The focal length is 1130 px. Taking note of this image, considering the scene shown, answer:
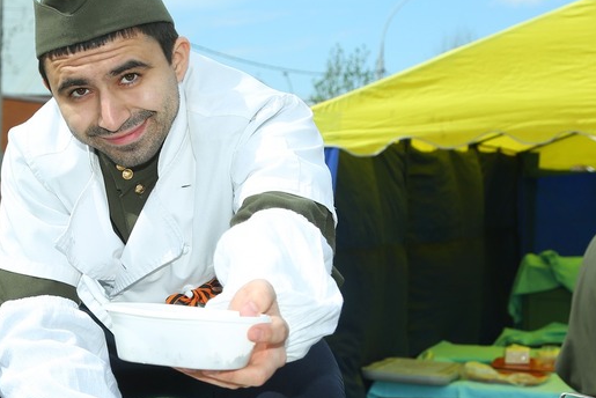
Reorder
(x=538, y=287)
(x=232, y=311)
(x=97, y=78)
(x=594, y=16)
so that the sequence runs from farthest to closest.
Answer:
1. (x=538, y=287)
2. (x=594, y=16)
3. (x=97, y=78)
4. (x=232, y=311)

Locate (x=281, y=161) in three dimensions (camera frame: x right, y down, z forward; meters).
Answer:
(-0.03, -0.07, 2.03)

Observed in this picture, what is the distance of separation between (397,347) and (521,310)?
6.38 ft

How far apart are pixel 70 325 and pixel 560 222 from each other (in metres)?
8.34

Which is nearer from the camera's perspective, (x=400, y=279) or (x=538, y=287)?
(x=400, y=279)

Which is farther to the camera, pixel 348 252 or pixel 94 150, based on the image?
pixel 348 252

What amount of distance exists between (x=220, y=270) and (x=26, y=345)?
15.0 inches

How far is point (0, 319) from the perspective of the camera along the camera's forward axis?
77.6 inches

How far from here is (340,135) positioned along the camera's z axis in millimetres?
5690

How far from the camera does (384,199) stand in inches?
259

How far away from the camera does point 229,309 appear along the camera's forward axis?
158cm

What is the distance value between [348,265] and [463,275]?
2425 mm

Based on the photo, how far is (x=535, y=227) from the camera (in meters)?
9.96

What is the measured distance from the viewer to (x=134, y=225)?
6.96ft

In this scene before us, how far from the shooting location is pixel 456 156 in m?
8.15

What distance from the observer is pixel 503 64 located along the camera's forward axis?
19.2 ft

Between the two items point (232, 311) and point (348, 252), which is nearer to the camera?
point (232, 311)

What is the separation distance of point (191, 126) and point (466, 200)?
629 centimetres

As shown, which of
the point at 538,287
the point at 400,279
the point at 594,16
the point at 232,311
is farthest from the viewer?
the point at 538,287

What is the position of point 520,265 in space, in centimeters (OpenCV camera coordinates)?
(175, 54, 924)

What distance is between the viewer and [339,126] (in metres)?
5.73

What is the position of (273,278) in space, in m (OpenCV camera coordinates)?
(-0.04, 0.12, 1.67)

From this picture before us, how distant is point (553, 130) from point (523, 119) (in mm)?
178
